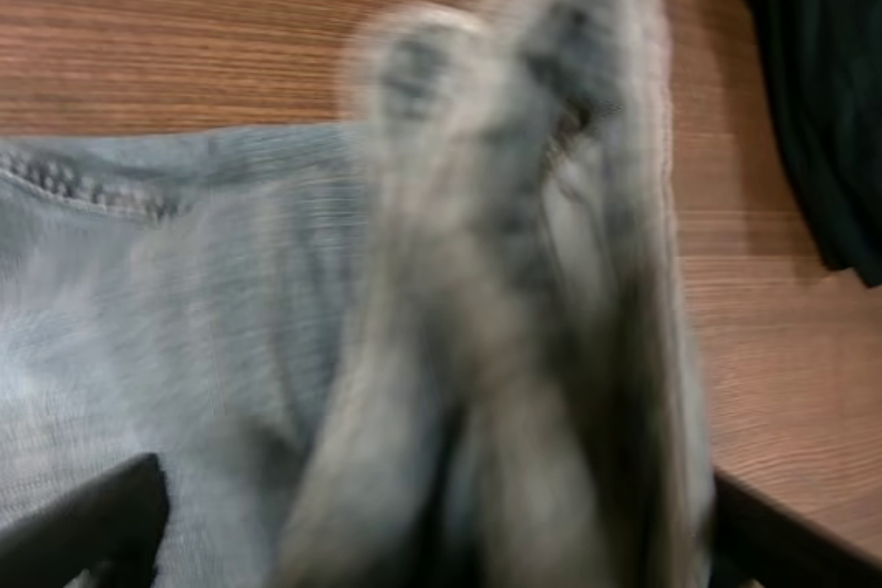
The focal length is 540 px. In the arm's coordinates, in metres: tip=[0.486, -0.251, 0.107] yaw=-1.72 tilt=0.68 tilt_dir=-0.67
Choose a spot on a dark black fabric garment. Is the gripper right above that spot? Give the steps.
Dark black fabric garment: pixel (853, 43)
Where the gripper would land: (303, 412)
Error right in the picture: about 0.259 m
Error up in the picture: about 0.182 m
Picture right, in the arm's axes = (cos(yaw), sin(yaw)) = (cos(-1.72), sin(-1.72)) = (-0.149, -0.989)
Picture up, in the arm's axes = (-sin(yaw), cos(yaw)) = (0.989, -0.149)
Move = error right * picture right + error up * picture up = 0.259 * (-0.149, -0.989) + 0.182 * (0.989, -0.149) = (0.141, -0.283) m
New position = tip + move = (0.486, -0.251) + (0.141, -0.283) = (0.627, -0.534) m
Length of the move = sqrt(0.141^2 + (-0.283)^2) = 0.316 m
Lined up (within 0.02 m)? 0.316 >= 0.02, so no
